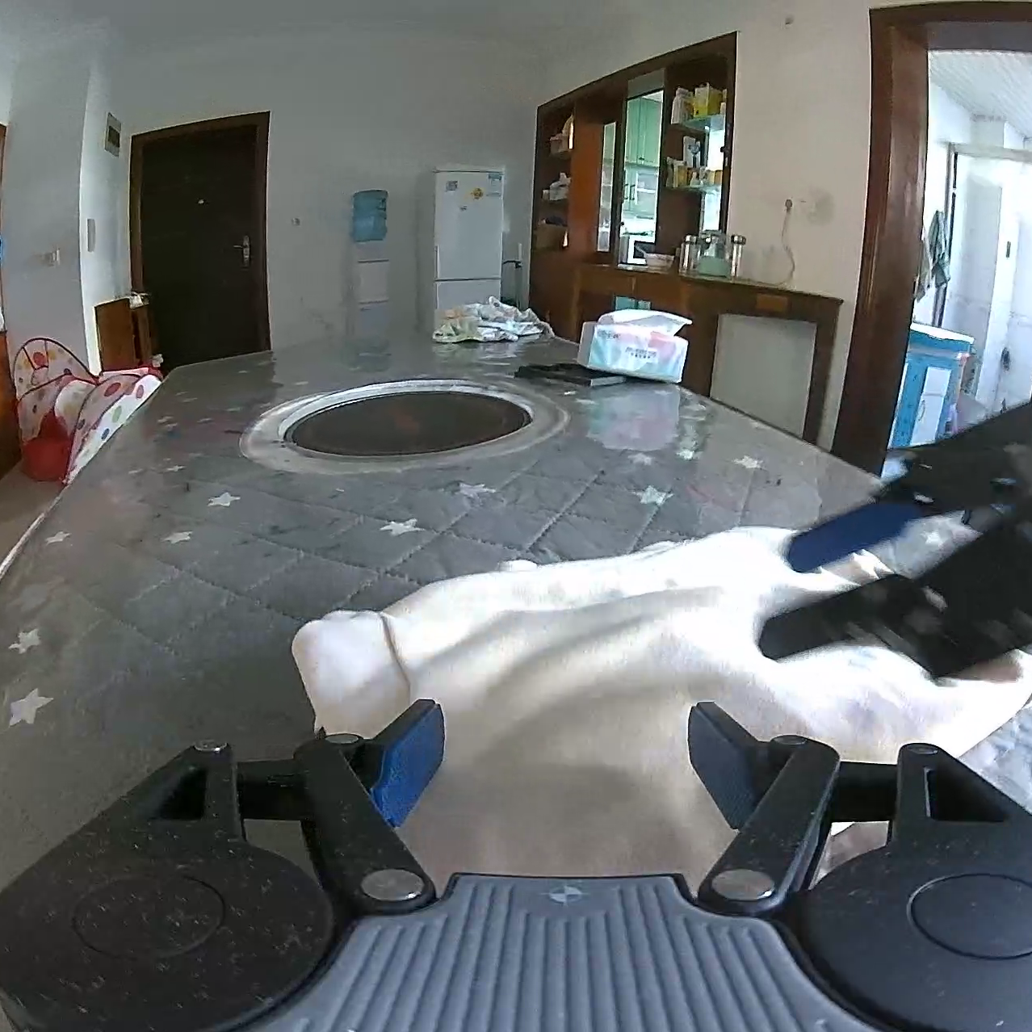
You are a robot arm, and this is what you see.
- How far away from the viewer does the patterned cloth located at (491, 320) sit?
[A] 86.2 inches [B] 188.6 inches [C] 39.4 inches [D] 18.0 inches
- [C]
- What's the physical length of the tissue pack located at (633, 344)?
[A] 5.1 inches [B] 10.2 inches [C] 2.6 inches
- [A]
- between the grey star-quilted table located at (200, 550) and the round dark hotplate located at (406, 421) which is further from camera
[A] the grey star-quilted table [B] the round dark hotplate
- [B]
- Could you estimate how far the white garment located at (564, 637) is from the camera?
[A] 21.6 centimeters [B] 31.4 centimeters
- [A]
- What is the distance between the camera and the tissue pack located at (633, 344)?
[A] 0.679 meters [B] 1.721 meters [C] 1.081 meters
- [A]
